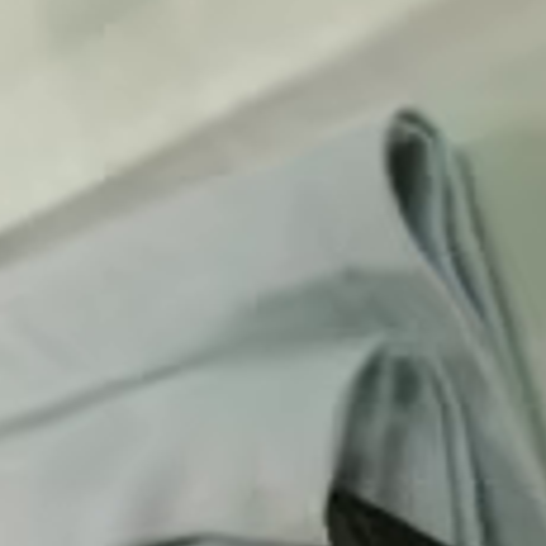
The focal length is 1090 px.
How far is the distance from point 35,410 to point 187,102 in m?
0.103

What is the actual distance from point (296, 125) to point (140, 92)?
40 mm

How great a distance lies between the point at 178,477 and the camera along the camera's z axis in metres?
0.244

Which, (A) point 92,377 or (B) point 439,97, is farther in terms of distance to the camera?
(A) point 92,377

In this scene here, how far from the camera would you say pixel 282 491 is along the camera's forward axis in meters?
0.223

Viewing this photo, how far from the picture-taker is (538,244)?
17.8 centimetres

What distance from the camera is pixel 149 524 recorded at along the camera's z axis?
25.5 cm

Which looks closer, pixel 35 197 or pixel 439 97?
pixel 439 97

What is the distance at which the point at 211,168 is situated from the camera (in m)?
0.217

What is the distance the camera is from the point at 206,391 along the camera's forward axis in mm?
236

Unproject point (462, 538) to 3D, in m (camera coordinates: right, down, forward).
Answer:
(0.033, 0.047, 0.198)

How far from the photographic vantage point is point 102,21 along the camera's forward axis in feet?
0.738

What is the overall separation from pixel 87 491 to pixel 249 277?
8.7cm

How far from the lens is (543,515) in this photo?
187mm

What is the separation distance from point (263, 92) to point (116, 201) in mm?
50

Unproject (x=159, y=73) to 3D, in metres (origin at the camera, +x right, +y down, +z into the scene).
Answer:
(-0.023, -0.040, 0.219)

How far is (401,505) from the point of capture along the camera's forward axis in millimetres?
207

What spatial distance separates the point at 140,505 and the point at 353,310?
8.4cm

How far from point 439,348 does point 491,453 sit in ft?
0.064

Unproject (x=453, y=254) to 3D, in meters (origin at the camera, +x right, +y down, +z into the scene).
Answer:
(0.030, -0.003, 0.188)
